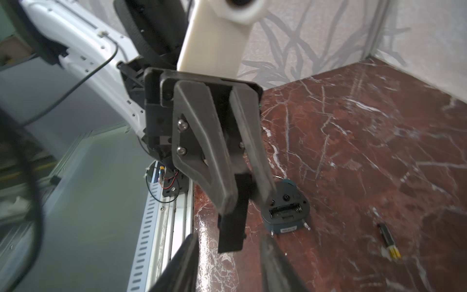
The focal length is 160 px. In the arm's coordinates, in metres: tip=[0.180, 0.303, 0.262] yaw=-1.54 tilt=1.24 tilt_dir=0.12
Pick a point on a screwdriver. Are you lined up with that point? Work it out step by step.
Screwdriver: at (394, 253)
Going straight down, the gripper lands at: (235, 249)
Offset right in the image ~ 0.207 m
Offset up in the image ~ 0.038 m, ignoring height (the point only appears below the landing spot because of the viewpoint)
Image right, in the arm's axes = (cos(yaw), sin(yaw)) = (cos(-1.54), sin(-1.54)) = (0.031, -1.000)
Image up, in the arm's axes = (-sin(yaw), cos(yaw)) = (1.000, 0.031)
Move = offset right * image right + offset up * image up = 0.207 * (0.031, -1.000) + 0.038 * (1.000, 0.031) = (0.044, -0.206) m
Goal = tip + move = (0.180, 0.303) + (0.044, -0.206) = (0.224, 0.097) m
Distance to move = sqrt(0.044**2 + (-0.206)**2) = 0.211 m
Lined up (within 0.02 m)? 0.211 >= 0.02, so no
